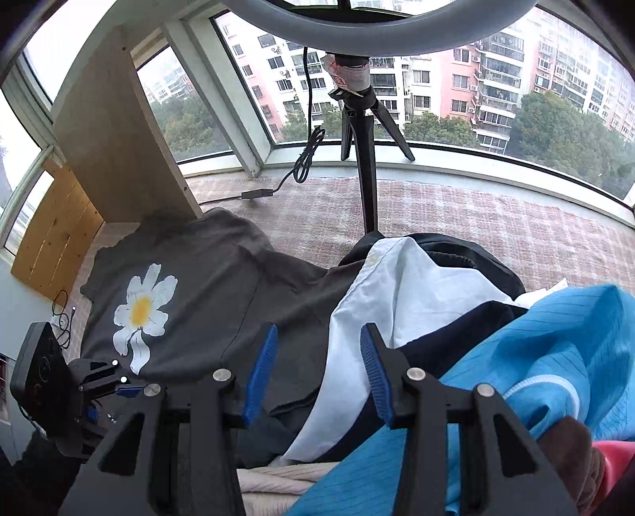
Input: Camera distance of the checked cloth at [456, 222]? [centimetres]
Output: I'd say 30.8 centimetres.
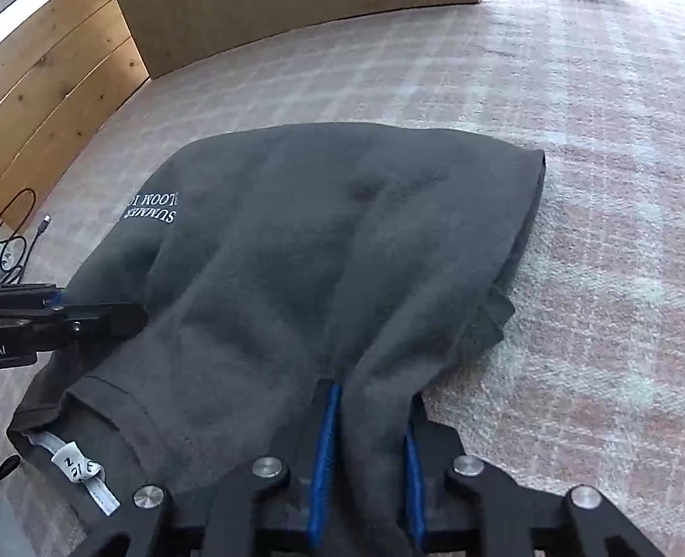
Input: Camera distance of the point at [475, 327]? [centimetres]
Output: I'd say 12.5 centimetres.
